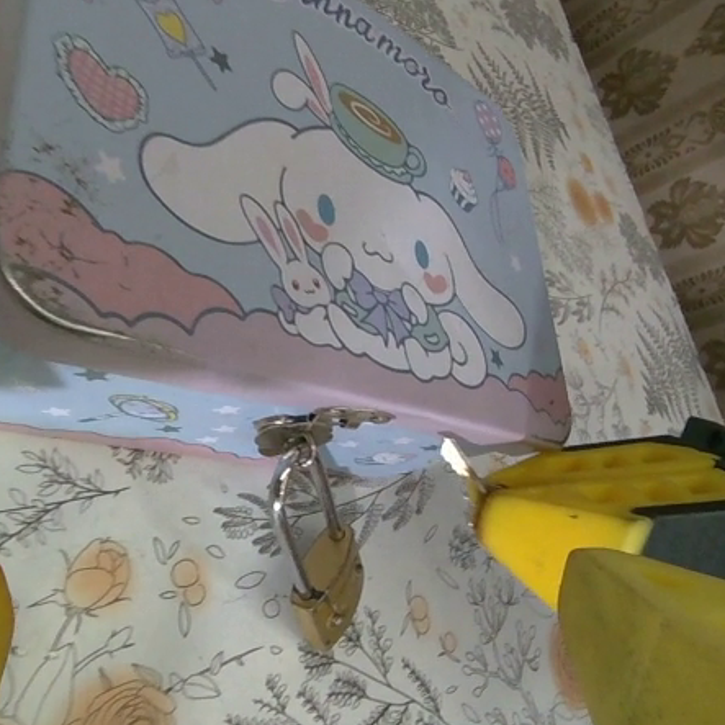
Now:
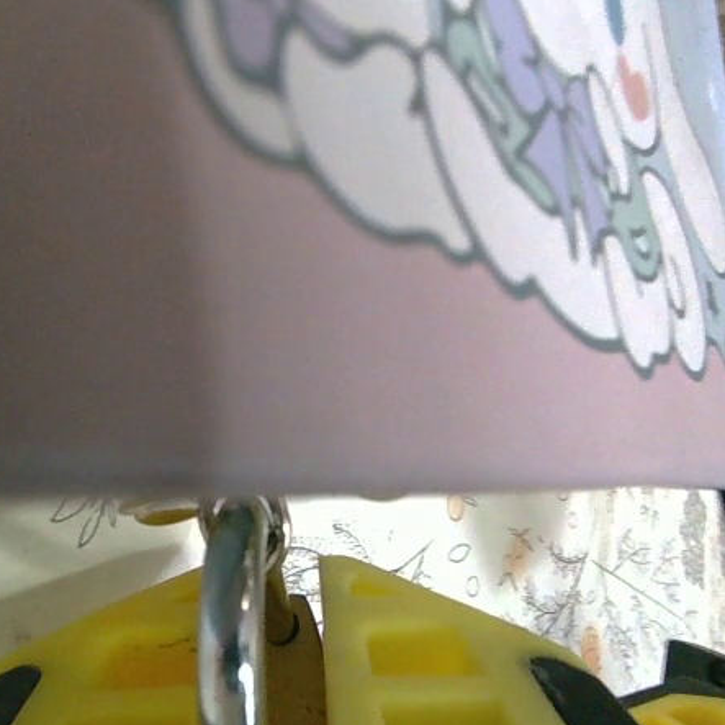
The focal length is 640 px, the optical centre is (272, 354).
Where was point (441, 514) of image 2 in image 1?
hidden
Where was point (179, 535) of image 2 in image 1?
hidden
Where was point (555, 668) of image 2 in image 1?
on the gripper
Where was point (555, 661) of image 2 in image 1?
on the gripper
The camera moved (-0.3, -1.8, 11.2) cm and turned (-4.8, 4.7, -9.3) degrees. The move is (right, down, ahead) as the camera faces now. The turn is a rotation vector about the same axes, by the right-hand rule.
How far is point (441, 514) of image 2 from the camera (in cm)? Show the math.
Match in image 1: hidden, so can't triangulate
Depth ~ 16.6 cm
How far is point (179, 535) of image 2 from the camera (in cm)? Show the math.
Match in image 1: hidden, so can't triangulate
Depth ~ 10.6 cm
